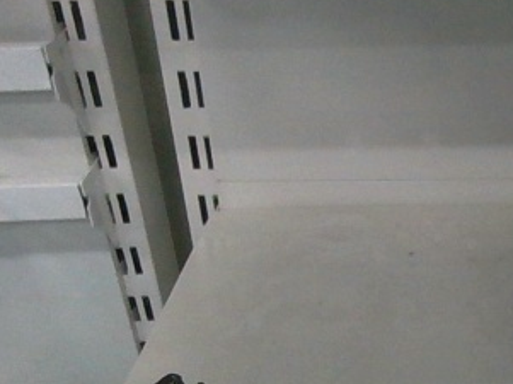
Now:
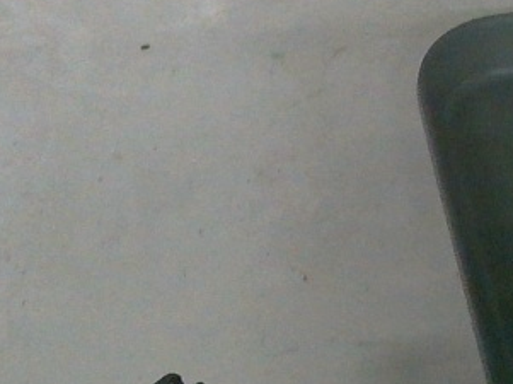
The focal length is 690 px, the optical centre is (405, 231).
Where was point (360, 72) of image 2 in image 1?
[510, 268]
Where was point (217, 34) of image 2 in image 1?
[440, 251]
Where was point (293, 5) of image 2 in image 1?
[477, 239]
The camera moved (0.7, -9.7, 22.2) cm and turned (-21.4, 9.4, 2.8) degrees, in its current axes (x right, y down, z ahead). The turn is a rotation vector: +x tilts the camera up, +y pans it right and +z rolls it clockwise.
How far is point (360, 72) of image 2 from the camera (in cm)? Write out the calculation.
Same point in image 1: (510, 268)
Lens distortion: small
Corrected for the turn = (510, 268) rotated by (21.4, -9.4, -2.8) degrees = (392, 0)
Disparity in y = 0 - 72 = -72 px
Pixels from centre = 0 - 231 = -231 px
Depth = (focal length * move down - pixels from centre * move ahead) / disparity = (690 * (-9.7) - (-231) * 22.2) / (-72) = (-6693 - (-5128.2)) / (-72) = -1564.8 / (-72) = 21.7 cm
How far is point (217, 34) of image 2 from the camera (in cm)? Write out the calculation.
Same point in image 1: (440, 251)
Lens distortion: small
Corrected for the turn = (440, 251) rotated by (21.4, -9.4, -2.8) degrees = (318, -17)
Disparity in x = 318 - 217 = 101 px
Pixels from centre = 318 - 405 = -87 px
Depth = (focal length * move right - pixels from centre * move ahead) / disparity = (690 * 0.7 - (-87) * 22.2) / 101 = (483 - (-1931.4)) / 101 = 2414.4 / 101 = 23.9 cm
